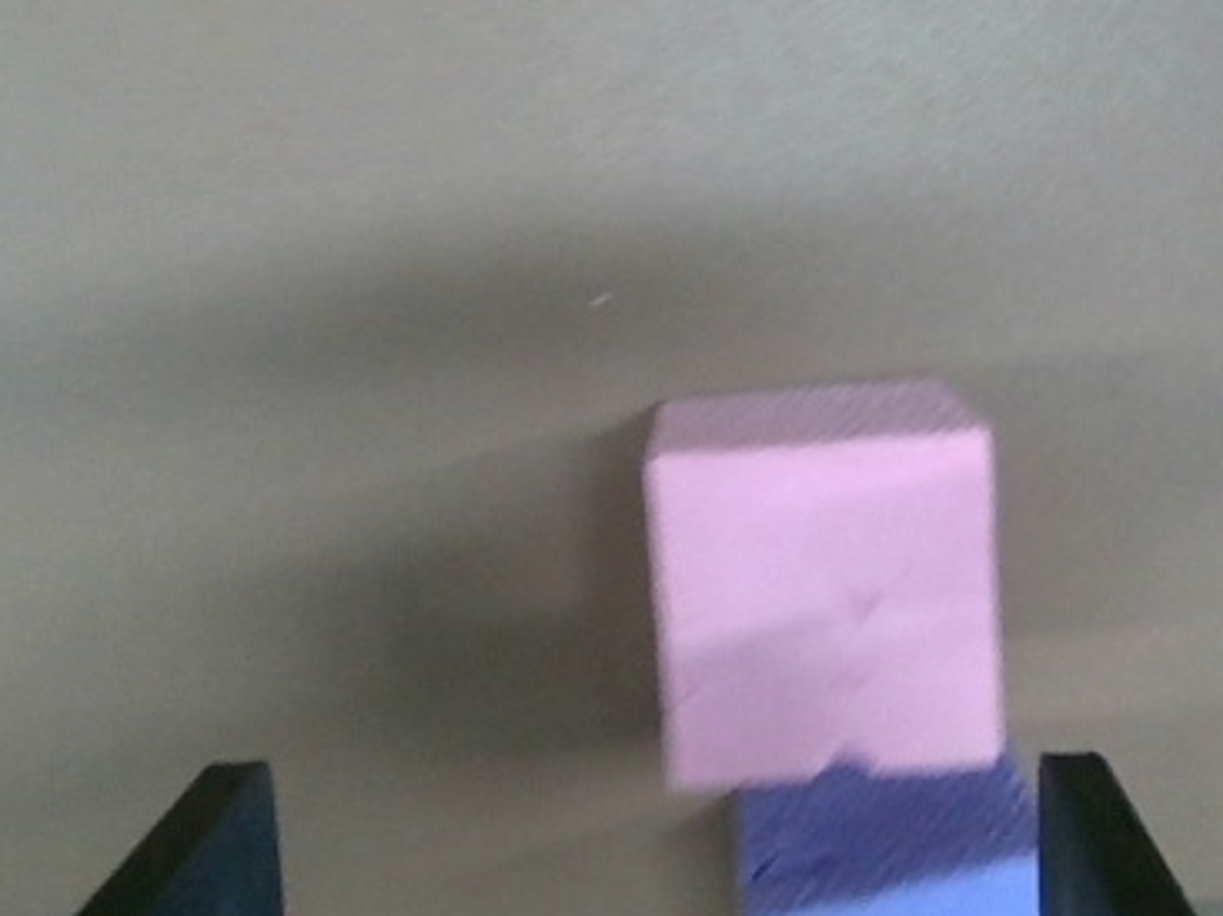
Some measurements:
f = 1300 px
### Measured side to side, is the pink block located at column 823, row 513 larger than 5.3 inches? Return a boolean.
False

